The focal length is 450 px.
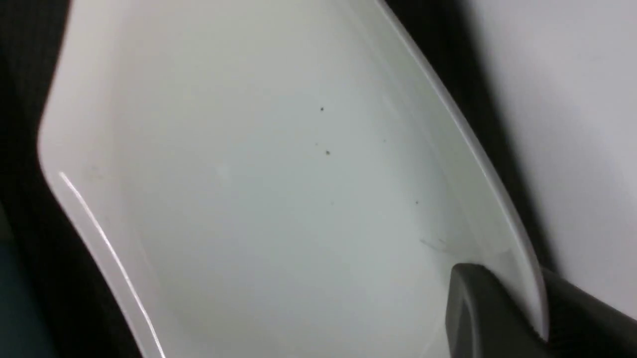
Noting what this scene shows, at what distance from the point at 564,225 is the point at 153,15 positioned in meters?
0.20

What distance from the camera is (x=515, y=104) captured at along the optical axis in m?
0.18

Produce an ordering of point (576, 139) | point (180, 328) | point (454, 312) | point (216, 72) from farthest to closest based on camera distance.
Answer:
1. point (180, 328)
2. point (216, 72)
3. point (576, 139)
4. point (454, 312)

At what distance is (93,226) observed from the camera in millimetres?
278

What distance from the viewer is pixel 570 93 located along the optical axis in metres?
0.17

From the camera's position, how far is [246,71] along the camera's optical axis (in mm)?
197

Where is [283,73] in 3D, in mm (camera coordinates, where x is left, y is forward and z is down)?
(15, 188, -46)

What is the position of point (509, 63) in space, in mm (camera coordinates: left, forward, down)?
(-74, 177, -47)

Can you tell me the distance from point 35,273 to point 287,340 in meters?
0.19

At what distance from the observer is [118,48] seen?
0.778ft

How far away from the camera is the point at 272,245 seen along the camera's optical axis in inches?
8.41

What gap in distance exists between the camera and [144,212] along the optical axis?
0.26m

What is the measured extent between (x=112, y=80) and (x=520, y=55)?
0.20m

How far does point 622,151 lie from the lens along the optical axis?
168 mm

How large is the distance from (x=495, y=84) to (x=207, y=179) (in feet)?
0.46

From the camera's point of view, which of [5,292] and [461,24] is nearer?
[461,24]

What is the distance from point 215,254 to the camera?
0.23 meters

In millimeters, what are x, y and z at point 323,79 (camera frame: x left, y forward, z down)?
(-1, 179, -42)

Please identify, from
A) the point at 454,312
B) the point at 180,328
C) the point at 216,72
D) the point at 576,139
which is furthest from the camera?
the point at 180,328

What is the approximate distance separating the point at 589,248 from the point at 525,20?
0.09 m

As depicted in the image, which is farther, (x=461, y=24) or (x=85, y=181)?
(x=85, y=181)

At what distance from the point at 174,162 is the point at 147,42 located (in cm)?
6.1

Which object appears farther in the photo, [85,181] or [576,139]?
[85,181]
